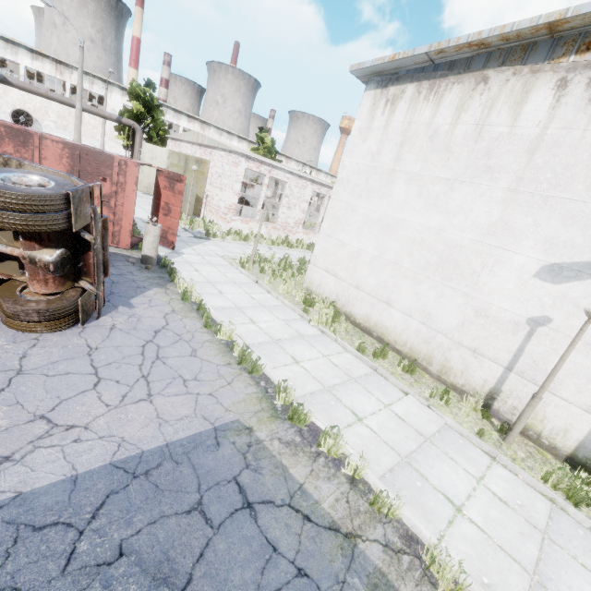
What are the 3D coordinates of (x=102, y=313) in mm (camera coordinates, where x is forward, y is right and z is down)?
(6727, -4404, 410)

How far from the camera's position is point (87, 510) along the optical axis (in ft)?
10.5

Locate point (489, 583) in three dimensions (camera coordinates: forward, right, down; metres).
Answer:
(3.71, 2.44, 3.61)

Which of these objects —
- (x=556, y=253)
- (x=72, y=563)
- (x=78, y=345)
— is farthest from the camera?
(x=556, y=253)

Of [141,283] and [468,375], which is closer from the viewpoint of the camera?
[468,375]

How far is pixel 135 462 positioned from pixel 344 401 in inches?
158

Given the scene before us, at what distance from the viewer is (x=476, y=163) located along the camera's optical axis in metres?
7.73

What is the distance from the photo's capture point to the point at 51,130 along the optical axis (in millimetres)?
36719

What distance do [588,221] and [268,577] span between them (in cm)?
849

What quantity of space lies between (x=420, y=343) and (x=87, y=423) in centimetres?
817

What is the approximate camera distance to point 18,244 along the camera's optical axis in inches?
211

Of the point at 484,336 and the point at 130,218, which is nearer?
the point at 484,336

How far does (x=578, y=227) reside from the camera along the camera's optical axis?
634 cm

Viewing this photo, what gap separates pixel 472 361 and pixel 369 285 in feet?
12.3

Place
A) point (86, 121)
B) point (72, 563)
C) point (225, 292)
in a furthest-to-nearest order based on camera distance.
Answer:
point (86, 121)
point (225, 292)
point (72, 563)

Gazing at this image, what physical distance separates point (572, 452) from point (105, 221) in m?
11.0

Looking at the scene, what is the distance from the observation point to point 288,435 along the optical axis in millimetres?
4988

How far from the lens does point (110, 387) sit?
4832 mm

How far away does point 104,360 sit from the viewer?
17.6 ft

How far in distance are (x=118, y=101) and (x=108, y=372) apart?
48.5 m

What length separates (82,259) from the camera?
5797 mm

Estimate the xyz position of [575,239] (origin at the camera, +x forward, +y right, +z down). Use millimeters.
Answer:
(6379, 6050, -1206)

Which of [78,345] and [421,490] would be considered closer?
[421,490]
